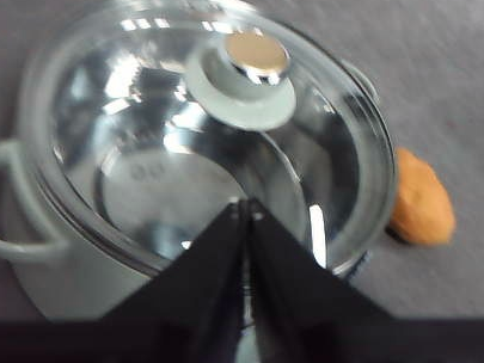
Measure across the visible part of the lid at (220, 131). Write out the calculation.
Actual span ≈ 24.1 cm
Endpoints: (19, 131), (385, 131)
Span in pixels = 385 - 19 = 366 px
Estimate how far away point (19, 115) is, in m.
0.299
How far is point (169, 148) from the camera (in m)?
0.457
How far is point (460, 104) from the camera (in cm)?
69.1
